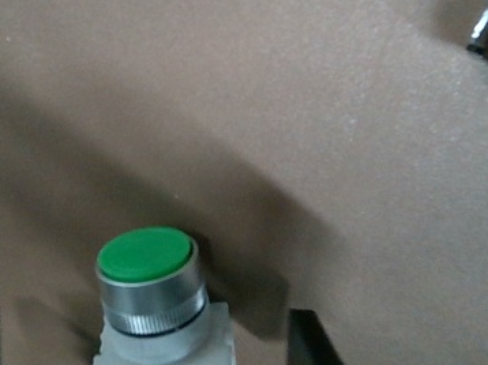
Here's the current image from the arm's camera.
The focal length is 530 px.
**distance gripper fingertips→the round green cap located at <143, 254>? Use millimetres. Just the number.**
46

